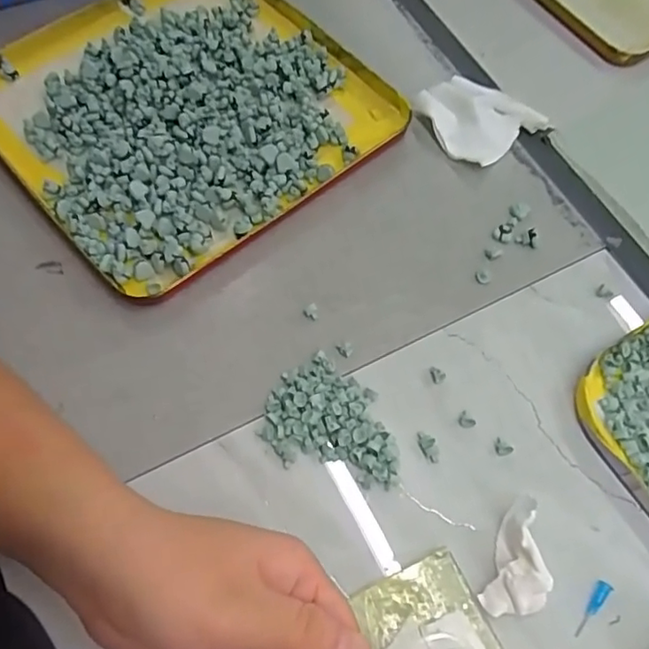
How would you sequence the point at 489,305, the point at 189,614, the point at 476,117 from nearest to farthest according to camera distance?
the point at 189,614 → the point at 489,305 → the point at 476,117

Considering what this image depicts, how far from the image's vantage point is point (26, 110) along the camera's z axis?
433mm

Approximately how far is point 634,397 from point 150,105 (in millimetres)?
370

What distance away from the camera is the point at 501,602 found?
0.917 feet

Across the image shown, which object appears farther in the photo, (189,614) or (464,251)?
(464,251)

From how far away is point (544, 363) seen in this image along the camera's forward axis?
35.0 centimetres

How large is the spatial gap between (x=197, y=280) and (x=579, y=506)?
10.26 inches

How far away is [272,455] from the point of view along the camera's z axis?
32.4 cm

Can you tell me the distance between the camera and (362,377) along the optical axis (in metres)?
0.345

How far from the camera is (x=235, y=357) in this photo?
0.354 meters

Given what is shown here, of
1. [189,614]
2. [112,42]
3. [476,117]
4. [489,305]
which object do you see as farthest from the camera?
[112,42]

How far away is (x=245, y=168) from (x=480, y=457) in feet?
0.789

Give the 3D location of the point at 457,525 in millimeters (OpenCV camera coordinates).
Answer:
(71, 107, 305)

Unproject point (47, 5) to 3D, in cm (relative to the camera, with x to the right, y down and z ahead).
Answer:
(-23.1, -26.4, 51.6)

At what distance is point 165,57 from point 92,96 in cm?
5.9

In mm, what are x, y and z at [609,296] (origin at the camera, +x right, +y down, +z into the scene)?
(179, -16, 368)

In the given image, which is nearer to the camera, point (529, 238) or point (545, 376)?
point (545, 376)

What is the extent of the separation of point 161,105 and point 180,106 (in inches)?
0.51

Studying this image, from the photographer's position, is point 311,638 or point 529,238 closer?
point 311,638

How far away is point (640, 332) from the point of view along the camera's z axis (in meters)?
0.348

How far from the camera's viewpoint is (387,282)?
373 millimetres

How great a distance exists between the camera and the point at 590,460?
324 millimetres

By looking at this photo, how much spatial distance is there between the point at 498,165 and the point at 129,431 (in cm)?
30.0
